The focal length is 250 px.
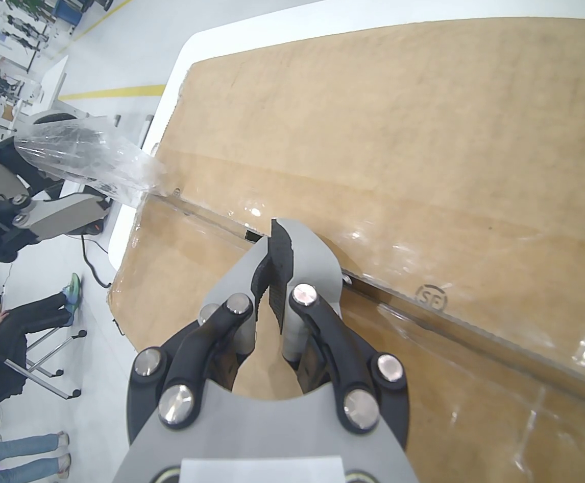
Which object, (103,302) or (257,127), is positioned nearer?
(257,127)

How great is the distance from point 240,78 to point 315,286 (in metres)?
0.159

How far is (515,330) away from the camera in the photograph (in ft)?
0.252

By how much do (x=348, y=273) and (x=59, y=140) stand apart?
22.4 centimetres

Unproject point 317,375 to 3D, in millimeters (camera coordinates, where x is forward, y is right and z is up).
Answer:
(76, 8, -42)

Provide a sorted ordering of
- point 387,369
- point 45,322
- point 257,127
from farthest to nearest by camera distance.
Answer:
point 45,322 > point 257,127 > point 387,369

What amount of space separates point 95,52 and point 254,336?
14.263 ft

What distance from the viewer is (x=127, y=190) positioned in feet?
0.672

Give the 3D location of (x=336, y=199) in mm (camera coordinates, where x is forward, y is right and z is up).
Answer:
(116, 20, 20)

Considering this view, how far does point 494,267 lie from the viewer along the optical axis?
0.270 feet

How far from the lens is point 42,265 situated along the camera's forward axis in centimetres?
238.8

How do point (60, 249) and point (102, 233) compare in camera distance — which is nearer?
point (102, 233)

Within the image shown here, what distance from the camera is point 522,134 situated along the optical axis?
0.081m

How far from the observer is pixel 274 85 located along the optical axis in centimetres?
14.7

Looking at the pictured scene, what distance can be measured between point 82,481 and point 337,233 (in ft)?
9.221

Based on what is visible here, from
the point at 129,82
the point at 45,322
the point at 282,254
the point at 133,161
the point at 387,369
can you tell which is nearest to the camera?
the point at 387,369

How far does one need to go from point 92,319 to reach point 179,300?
224.4cm

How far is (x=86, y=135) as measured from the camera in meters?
0.173

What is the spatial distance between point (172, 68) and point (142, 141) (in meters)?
0.595

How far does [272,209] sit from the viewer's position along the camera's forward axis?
0.438 ft

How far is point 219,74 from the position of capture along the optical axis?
18.0 cm

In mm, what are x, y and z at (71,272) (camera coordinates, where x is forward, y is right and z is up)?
(2004, -1991, -283)
